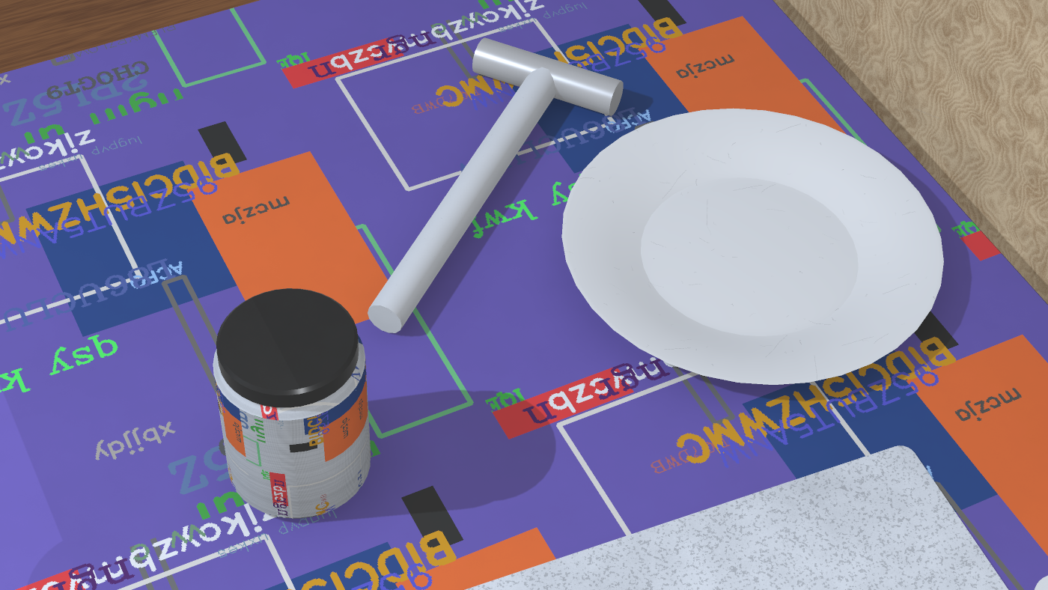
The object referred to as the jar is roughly 0.14 m long.
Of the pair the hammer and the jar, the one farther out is the hammer.
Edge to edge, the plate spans 0.26 m.
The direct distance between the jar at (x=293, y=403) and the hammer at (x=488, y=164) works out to 0.32 m.
